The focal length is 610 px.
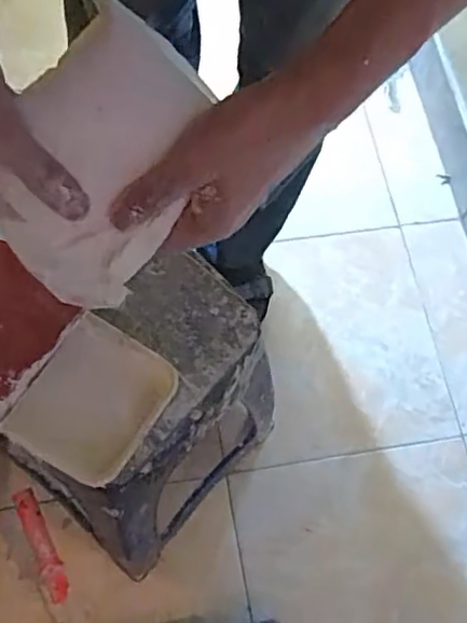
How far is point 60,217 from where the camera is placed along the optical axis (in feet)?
1.223

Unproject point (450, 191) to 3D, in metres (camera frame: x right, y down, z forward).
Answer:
(0.427, -0.235, 1.260)

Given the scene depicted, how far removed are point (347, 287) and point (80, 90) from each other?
2.745 feet

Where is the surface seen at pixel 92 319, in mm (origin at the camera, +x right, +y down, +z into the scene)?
(-119, 7, 509)

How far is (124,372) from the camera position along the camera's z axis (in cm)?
51.3

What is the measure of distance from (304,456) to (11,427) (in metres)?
0.637

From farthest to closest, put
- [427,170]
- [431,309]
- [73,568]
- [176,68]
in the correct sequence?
[427,170] > [431,309] > [73,568] > [176,68]

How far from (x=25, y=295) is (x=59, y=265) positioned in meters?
0.156

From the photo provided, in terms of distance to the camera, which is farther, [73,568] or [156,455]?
[73,568]

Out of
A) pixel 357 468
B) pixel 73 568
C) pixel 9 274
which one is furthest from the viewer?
pixel 357 468

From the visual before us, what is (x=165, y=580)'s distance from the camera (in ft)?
3.002

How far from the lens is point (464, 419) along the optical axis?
41.27 inches

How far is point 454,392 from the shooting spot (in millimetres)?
1065

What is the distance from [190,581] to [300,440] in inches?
11.27

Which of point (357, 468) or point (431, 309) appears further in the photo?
point (431, 309)

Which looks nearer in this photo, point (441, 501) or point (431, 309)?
point (441, 501)

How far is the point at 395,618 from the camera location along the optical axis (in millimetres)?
897

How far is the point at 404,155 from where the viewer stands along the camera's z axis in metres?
1.313

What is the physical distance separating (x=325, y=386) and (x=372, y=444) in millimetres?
123

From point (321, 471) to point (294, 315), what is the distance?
26.9 centimetres

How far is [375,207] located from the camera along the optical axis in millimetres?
1207

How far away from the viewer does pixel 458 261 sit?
1.177 m

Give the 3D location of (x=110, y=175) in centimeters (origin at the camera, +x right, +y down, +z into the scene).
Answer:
(-7.5, -8.2, 37.5)
